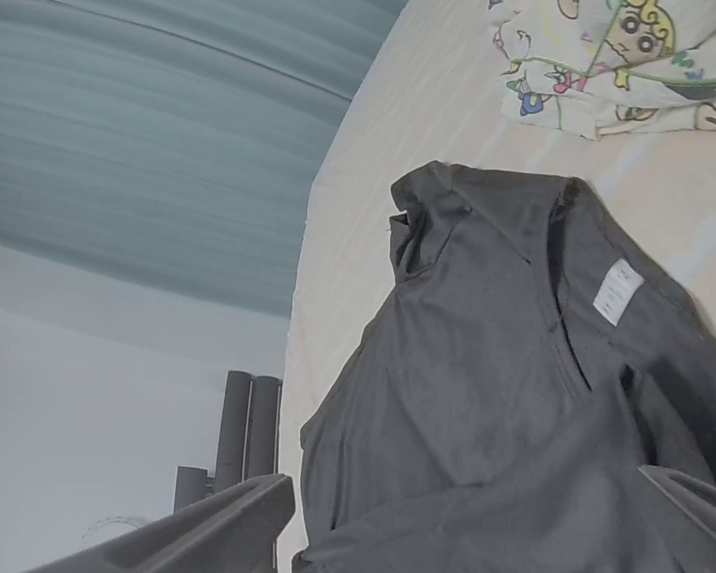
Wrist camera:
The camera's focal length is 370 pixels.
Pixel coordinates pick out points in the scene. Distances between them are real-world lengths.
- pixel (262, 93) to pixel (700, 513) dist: 74 inches
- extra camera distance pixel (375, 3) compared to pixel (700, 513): 49 inches
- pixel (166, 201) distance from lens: 80 inches
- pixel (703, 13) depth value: 4 inches
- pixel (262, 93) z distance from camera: 63 inches
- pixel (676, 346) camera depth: 5 inches
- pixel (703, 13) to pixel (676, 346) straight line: 6 inches
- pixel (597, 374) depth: 6 inches
